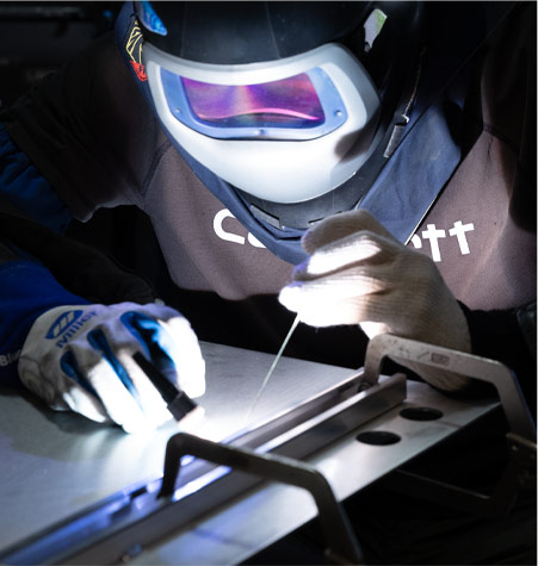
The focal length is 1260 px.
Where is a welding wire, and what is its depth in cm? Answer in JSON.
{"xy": [272, 368], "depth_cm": 105.2}
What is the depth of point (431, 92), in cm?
109.5
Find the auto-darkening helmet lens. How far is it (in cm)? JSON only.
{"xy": [257, 106], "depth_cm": 107.8}
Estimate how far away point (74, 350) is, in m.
0.983
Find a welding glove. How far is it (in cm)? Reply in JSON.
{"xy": [377, 288], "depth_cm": 97.0}
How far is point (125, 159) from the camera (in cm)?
139.2
